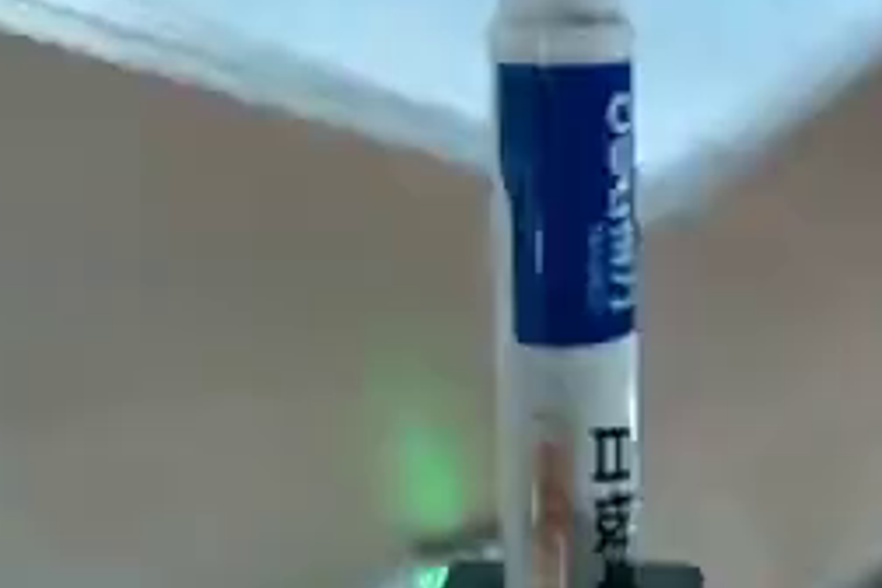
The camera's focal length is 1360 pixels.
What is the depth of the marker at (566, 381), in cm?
13.9
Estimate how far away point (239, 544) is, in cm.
72.1
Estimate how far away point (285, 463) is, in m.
0.65
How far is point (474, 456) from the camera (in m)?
0.73
